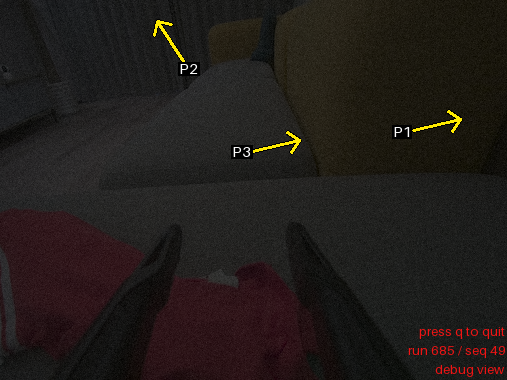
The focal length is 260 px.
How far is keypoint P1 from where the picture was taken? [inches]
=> 19.5 inches
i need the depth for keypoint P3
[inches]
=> 27.4 inches
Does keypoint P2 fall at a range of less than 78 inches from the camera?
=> No
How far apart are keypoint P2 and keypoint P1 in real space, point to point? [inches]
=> 145.1 inches
